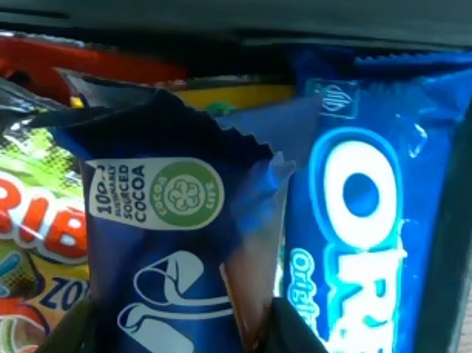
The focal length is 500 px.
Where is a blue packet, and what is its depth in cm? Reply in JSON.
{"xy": [184, 179], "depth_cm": 6.9}
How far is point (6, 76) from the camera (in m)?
0.152
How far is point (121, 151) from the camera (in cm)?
7.0
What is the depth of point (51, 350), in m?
0.072
